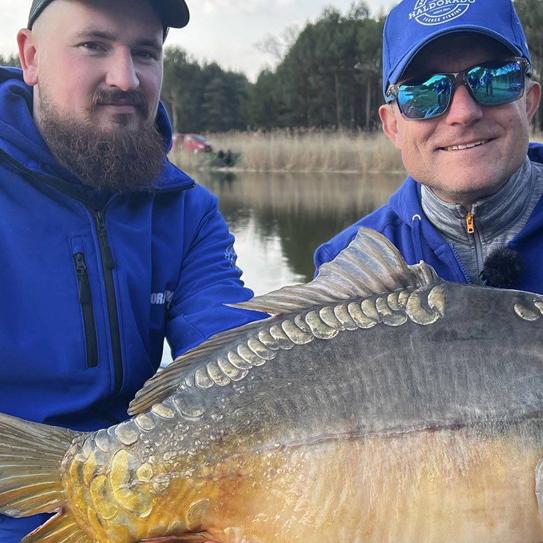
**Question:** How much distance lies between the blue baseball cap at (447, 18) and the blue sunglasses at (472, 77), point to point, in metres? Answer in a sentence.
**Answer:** In the real scene, the blue baseball cap at (447, 18) and the blue sunglasses at (472, 77) are separated by 0.064 m, point to point.

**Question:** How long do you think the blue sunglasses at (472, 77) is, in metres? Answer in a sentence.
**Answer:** The overall length of the blue sunglasses at (472, 77) works out to 0.146 m.

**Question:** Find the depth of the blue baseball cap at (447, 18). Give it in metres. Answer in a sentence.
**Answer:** The blue baseball cap at (447, 18) has a depth from the camera of 1.123 m.

